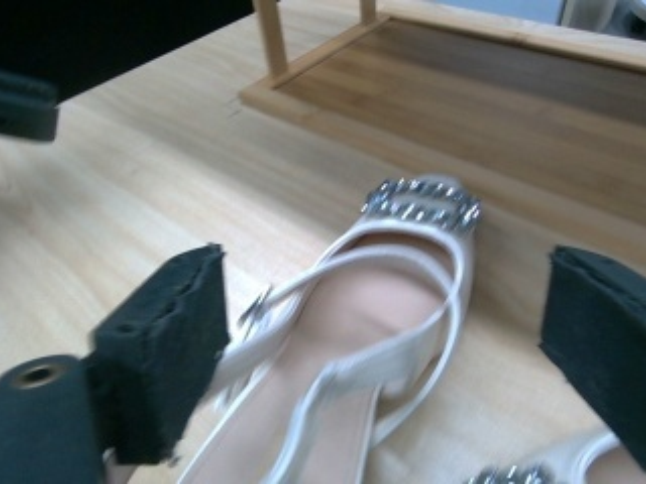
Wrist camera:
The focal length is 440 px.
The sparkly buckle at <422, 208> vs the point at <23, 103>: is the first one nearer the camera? yes
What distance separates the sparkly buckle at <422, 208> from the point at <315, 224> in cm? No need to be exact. Close to 8 cm.
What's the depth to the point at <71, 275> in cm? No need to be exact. I'd estimate 27 cm.
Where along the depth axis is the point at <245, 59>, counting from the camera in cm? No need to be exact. The depth is 46 cm.
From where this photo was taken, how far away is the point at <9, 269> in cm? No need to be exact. It's roughly 28 cm from the lens.
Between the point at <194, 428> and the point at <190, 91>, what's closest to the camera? It's the point at <194, 428>.
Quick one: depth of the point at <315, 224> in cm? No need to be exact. 28 cm.
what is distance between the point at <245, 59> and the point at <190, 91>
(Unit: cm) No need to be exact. approx 7 cm
